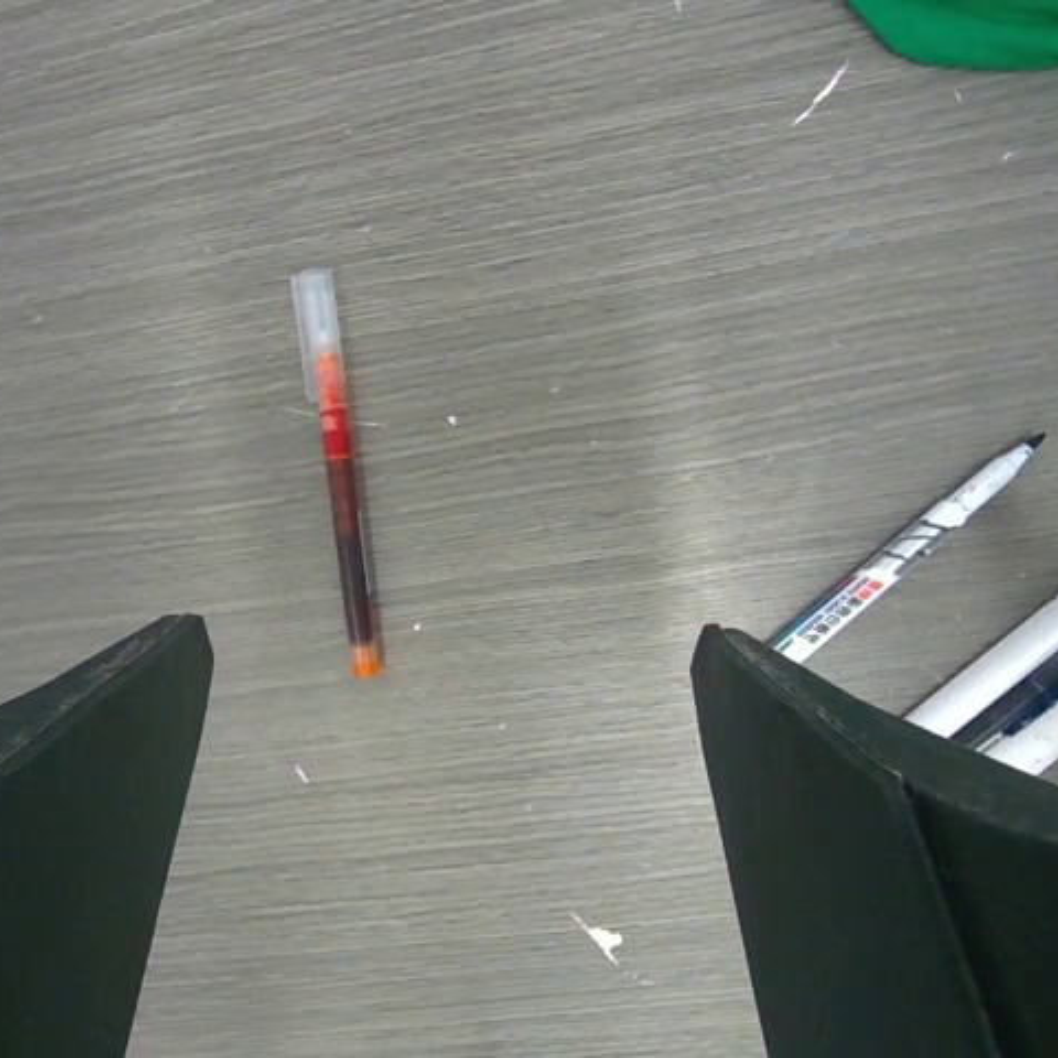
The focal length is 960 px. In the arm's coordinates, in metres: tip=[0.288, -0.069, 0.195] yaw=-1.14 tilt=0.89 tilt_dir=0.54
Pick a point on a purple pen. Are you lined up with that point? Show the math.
Purple pen: pixel (1054, 677)
Going straight down, the gripper lands at: (520, 591)
Error right in the picture ≈ 0.170 m
Error up in the picture ≈ -0.026 m
Picture right, in the arm's axes = (cos(yaw), sin(yaw)) = (cos(-1.14), sin(-1.14)) = (0.418, -0.909)
Picture up, in the arm's axes = (-sin(yaw), cos(yaw)) = (0.909, 0.418)
Move = error right × picture right + error up × picture up = 0.170 × (0.418, -0.909) + (-0.026) × (0.909, 0.418) = (0.047, -0.165) m
Target = tip + move = (0.288, -0.069) + (0.047, -0.165) = (0.335, -0.234) m
Length of the move = √(0.047² + (-0.165)²) = 0.172 m
Lined up (within 0.02 m)? 0.172 ≥ 0.02, so no
